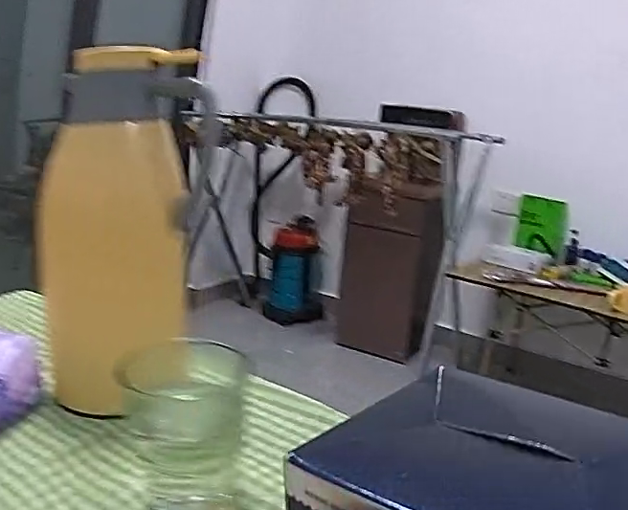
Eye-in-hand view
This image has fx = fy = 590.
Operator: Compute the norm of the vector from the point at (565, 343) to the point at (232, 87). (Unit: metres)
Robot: about 1.97 m
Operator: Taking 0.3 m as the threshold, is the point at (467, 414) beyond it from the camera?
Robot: no
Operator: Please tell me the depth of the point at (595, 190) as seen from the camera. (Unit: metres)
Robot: about 2.08 m
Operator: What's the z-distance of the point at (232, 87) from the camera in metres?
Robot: about 2.84 m
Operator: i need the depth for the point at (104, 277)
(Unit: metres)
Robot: about 0.47 m
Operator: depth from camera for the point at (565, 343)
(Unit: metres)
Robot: about 2.22 m
